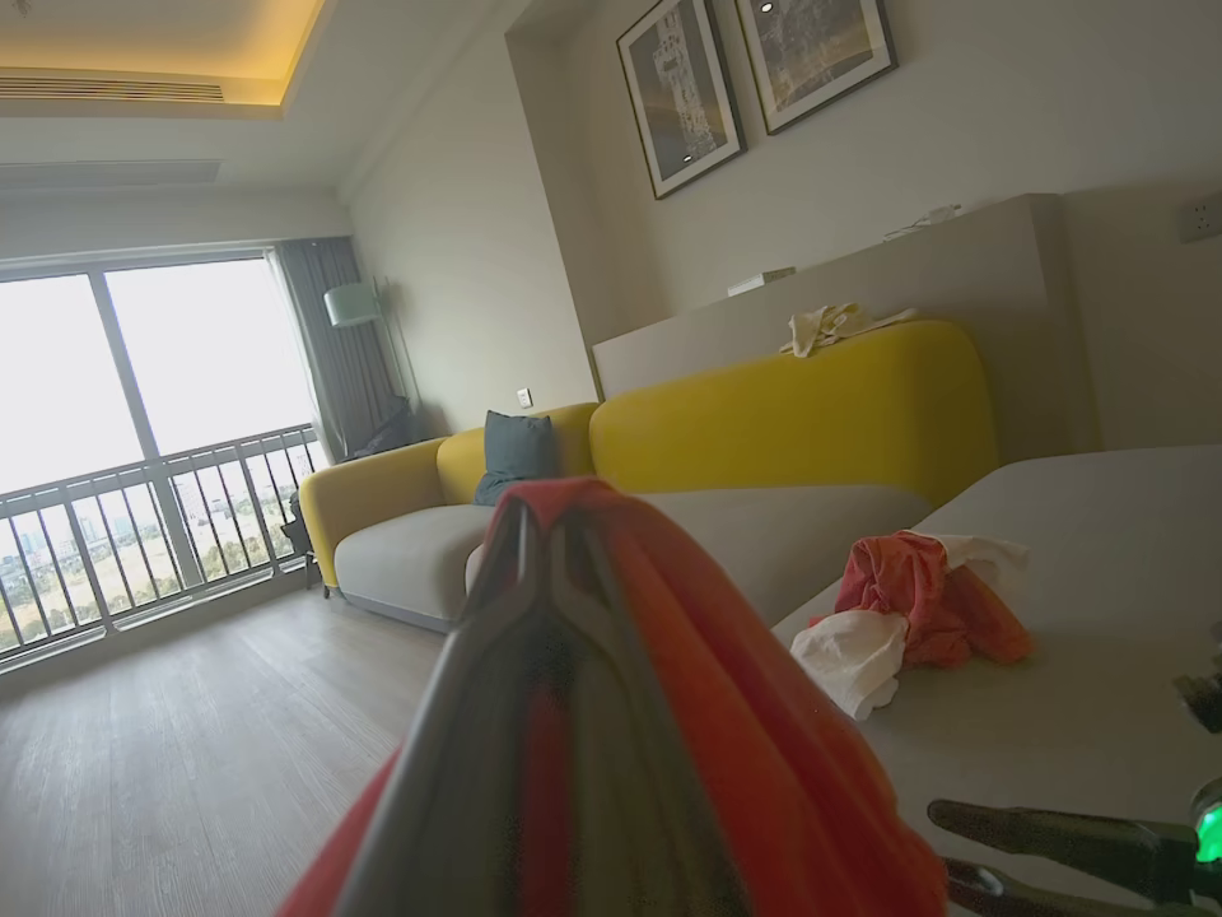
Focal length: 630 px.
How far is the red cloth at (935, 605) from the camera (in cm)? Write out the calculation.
Physical span ≈ 9.4 cm
Edge pixels: (905, 646), (965, 567)
Apparent span = √((965 − 905)² + (646 − 567)²) = 99 px
Depth = focal length × physical span / apparent span = 630 × 9.4 / 99 = 59.8 cm
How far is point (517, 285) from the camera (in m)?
2.730
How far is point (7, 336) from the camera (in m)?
2.978
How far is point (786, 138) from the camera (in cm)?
195.9
